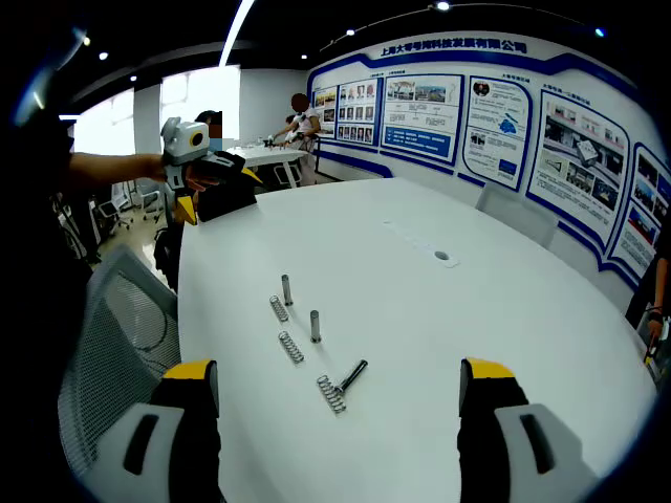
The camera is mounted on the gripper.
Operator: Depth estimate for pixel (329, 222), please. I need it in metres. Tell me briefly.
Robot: Seen from the camera, pixel (329, 222) lies at a depth of 0.653m.
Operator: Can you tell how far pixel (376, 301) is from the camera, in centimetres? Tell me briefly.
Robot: The camera sees pixel (376, 301) at a depth of 38.7cm.
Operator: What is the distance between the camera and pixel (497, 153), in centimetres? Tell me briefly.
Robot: The camera sees pixel (497, 153) at a depth of 149.6cm.
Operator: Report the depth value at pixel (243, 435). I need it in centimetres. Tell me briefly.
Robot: Relative to the camera, pixel (243, 435) sits at a depth of 17.8cm.
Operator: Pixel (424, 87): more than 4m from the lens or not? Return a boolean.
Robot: false
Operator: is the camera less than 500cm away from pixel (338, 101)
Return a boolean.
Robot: true
